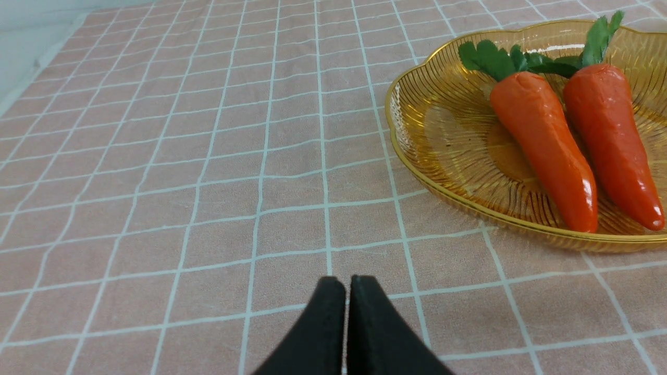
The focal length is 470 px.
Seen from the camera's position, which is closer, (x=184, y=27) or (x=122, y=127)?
(x=122, y=127)

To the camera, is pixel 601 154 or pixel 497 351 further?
pixel 601 154

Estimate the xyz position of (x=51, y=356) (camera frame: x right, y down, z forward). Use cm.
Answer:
(-15.7, 9.1, 26.2)

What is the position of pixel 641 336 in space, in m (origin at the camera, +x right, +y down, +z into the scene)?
(0.145, 0.068, 0.223)

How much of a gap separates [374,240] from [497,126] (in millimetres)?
144

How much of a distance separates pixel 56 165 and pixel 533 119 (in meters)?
0.382

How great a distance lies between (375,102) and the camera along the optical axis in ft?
1.353

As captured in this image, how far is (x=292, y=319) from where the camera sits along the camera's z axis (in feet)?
0.845

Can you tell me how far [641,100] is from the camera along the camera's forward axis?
13.89 inches

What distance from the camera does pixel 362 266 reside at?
27.8 cm

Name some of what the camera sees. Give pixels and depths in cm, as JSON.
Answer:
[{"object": "amber plate", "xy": [442, 140], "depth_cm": 35.3}]

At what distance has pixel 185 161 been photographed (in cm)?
38.6

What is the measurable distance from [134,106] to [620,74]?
16.54 inches

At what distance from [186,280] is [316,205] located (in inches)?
3.80

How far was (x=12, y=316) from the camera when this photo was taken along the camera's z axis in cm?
28.7

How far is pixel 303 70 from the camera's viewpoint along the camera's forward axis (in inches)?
18.73

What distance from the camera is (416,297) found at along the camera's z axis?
25.8cm

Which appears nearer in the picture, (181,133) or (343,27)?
(181,133)
